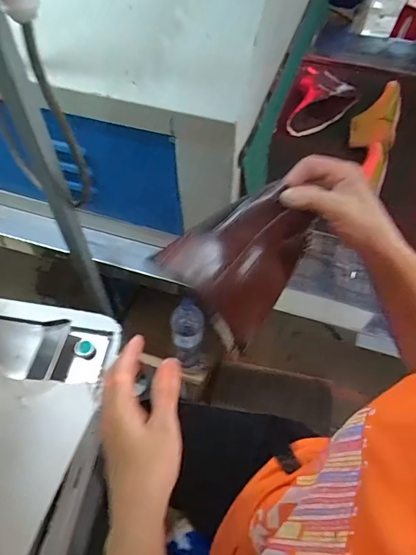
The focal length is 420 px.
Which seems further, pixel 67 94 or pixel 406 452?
pixel 67 94

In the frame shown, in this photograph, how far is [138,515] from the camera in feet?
0.991

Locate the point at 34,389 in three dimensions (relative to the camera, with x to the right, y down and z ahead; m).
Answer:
(-0.239, 0.154, 0.585)

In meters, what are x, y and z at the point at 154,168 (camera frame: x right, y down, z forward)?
(-0.096, -0.197, 0.766)

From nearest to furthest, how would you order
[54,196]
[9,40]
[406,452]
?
[406,452] < [9,40] < [54,196]

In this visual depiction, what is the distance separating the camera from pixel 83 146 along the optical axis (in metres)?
0.762

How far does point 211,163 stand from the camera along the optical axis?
69.4cm

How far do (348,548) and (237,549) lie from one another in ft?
0.622

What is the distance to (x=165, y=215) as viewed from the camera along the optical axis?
85.8 centimetres

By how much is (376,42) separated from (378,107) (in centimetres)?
43.4

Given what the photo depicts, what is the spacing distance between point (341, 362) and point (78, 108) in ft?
3.928

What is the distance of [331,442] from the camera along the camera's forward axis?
0.390 meters

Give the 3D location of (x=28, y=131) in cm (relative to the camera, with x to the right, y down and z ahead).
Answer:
(-26.7, -21.7, 63.0)

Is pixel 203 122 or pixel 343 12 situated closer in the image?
pixel 203 122

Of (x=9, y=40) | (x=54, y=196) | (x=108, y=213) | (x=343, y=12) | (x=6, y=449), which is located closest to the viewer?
(x=9, y=40)

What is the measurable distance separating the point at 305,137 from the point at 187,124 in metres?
0.656

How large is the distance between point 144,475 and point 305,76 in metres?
1.325

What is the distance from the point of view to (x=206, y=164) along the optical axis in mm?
696

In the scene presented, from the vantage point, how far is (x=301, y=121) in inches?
46.91

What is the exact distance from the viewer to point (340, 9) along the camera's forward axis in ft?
5.117

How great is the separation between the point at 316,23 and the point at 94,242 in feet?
2.840

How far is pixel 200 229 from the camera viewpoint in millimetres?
455

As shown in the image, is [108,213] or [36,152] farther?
[108,213]
